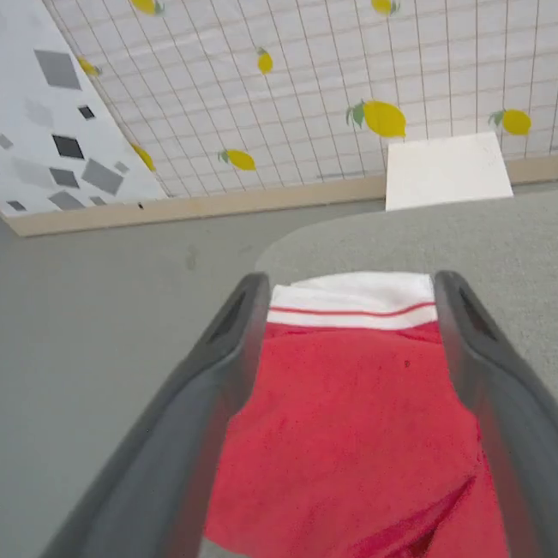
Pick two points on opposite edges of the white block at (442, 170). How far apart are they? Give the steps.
Physical size: about 21.4 cm
Edges: (387, 176), (504, 164)
Size in pixels = sqrt((504 - 387)^2 + (176 - 164)^2) = 118 px
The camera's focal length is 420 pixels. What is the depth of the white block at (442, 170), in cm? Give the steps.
Depth = focal length * physical size / size in pixels = 420 * 21.4 / 118 = 76.2 cm
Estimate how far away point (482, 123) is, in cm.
81.8
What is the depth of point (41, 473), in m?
0.719
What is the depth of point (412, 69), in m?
0.757
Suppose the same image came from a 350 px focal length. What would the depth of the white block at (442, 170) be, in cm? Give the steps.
Depth = focal length * physical size / size in pixels = 350 * 21.4 / 118 = 63.5 cm
